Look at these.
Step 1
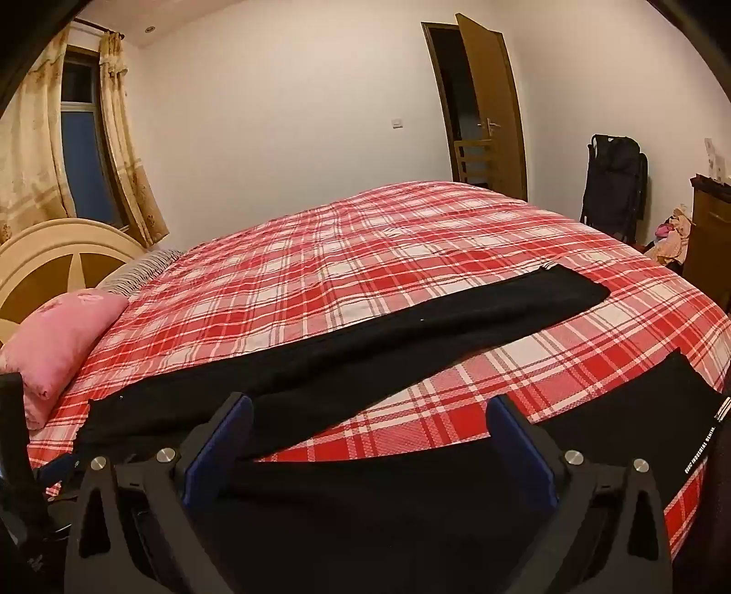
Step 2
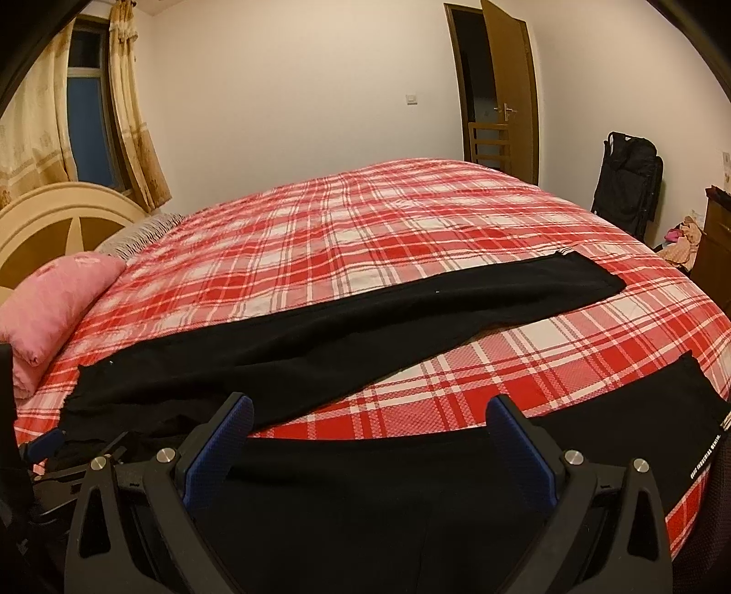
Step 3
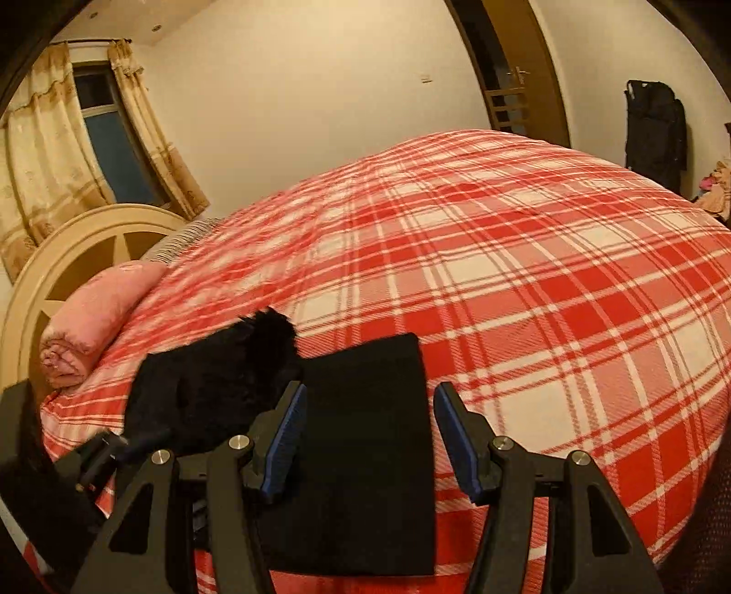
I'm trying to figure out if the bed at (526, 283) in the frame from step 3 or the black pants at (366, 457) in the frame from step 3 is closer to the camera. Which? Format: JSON {"result": "black pants"}
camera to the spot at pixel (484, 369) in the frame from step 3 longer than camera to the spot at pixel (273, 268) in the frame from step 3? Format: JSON {"result": false}
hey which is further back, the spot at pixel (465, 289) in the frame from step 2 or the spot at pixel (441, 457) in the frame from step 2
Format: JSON {"result": "spot at pixel (465, 289) in the frame from step 2"}
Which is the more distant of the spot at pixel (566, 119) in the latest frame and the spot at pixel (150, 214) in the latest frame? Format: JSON {"result": "spot at pixel (566, 119) in the latest frame"}
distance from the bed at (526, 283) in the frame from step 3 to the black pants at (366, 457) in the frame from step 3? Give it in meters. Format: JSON {"result_m": 0.20}
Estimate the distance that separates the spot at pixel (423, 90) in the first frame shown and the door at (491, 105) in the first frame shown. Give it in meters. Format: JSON {"result_m": 0.61}
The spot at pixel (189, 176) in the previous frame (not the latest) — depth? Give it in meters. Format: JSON {"result_m": 1.67}
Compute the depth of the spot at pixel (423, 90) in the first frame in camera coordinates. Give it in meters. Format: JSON {"result_m": 1.84}
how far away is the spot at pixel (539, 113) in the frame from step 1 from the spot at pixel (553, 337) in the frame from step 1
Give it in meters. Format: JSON {"result_m": 2.91}
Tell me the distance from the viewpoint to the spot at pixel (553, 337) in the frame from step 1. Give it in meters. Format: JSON {"result_m": 0.29}
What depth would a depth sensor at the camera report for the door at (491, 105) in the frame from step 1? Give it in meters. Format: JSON {"result_m": 1.75}
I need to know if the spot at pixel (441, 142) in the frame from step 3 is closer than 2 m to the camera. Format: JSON {"result": true}
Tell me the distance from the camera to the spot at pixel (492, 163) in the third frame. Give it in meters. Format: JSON {"result_m": 0.56}
